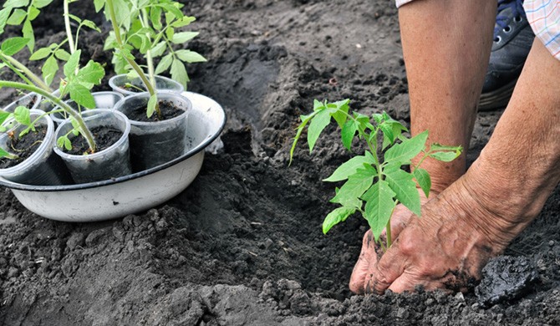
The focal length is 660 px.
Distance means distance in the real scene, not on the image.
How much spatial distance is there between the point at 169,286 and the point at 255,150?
47.9 inches

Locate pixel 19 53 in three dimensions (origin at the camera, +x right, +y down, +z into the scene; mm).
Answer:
(-1596, -669, 4043)

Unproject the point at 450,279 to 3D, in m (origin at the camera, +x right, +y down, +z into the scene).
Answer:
(0.55, 0.38, 2.13)

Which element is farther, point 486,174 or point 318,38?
point 318,38

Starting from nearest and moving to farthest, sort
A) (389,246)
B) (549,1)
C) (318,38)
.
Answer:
(549,1) < (389,246) < (318,38)

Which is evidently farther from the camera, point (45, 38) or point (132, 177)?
point (45, 38)

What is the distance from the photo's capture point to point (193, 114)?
272cm

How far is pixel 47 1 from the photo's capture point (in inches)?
92.2

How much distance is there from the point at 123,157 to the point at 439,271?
116 cm

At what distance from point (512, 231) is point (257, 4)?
3030 mm

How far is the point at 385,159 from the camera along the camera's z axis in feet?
6.43

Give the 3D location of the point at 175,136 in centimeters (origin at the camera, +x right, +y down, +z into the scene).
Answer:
(-40, -10, 249)

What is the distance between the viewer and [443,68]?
2.28 m

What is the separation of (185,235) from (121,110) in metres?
0.56

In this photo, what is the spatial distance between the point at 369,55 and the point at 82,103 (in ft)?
7.09

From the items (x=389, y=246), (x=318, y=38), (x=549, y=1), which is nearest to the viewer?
(x=549, y=1)

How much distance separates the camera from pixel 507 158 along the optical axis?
1.95 meters

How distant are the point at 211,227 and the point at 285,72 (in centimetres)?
136

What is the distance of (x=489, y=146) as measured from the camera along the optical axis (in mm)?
2016

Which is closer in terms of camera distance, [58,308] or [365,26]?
[58,308]

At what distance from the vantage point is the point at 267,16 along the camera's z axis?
4508 mm

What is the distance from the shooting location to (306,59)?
3.77 metres

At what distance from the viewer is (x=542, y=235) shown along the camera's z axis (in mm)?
2381
